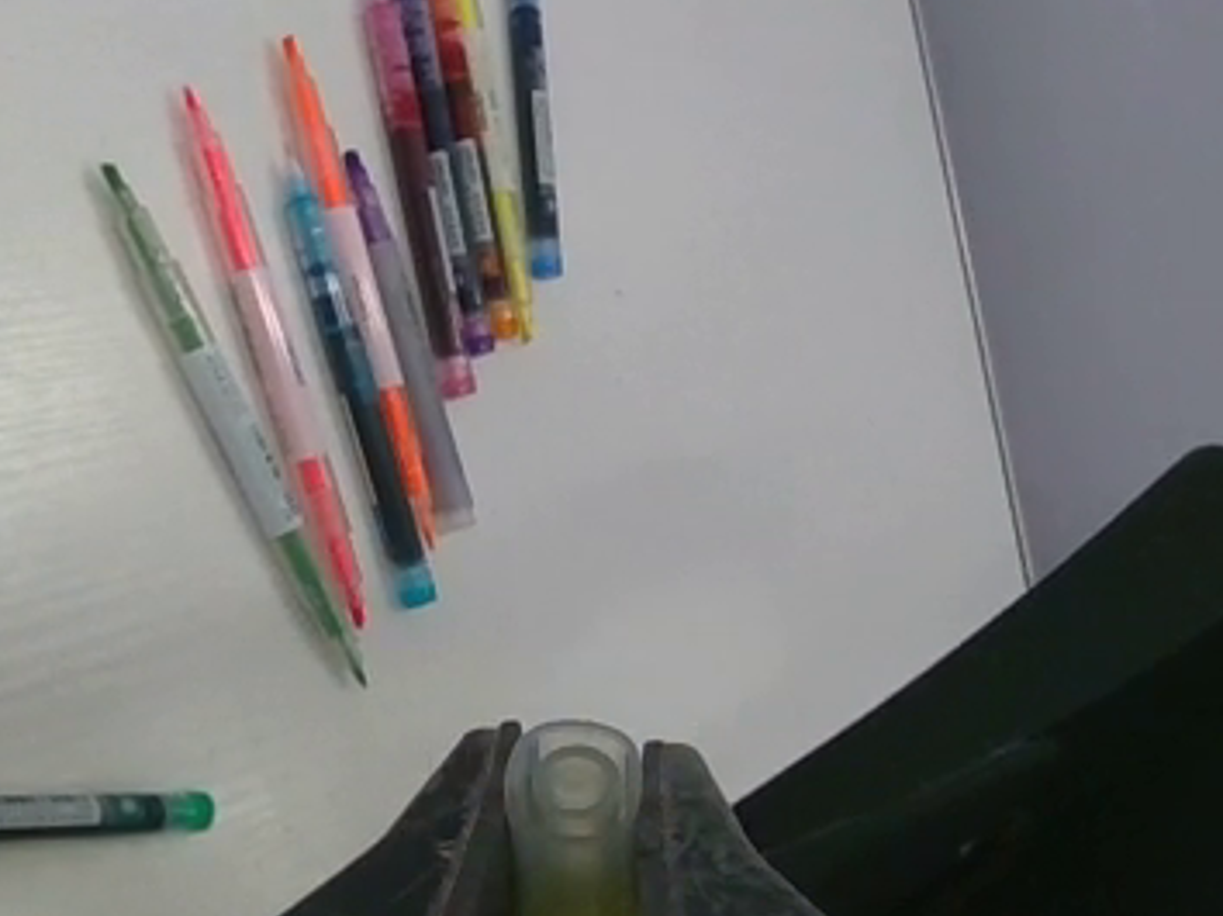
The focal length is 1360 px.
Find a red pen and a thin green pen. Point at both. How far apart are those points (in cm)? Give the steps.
Red pen: at (288, 388), depth ≈ 33.5 cm
Thin green pen: at (209, 378), depth ≈ 31.7 cm
Offset in the image plane ≈ 1.4 cm
Depth offset = 33.5 − 31.7 = 1.8 cm
Straight-line distance = √(offset in the image plane² + depth offset²) = √(1.4² + 1.8²) = 2.3 cm
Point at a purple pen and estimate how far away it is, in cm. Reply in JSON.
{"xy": [402, 309], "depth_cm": 36.2}
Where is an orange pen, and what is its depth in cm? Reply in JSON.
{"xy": [347, 247], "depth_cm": 35.2}
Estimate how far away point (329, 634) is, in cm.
34.5
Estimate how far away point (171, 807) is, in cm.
29.8
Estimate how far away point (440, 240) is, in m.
0.379
